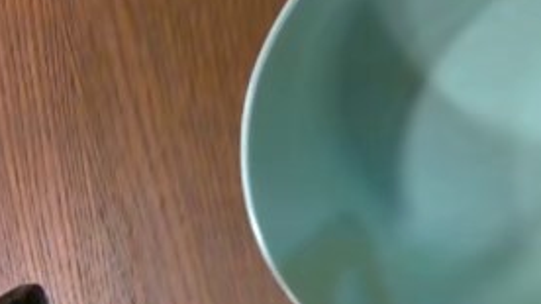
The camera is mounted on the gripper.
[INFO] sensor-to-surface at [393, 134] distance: 18 cm
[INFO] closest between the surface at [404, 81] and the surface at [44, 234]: the surface at [404, 81]
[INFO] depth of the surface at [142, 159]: 19 cm
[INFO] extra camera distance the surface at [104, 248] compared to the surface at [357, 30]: 4 cm
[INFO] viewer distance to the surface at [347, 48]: 17 cm
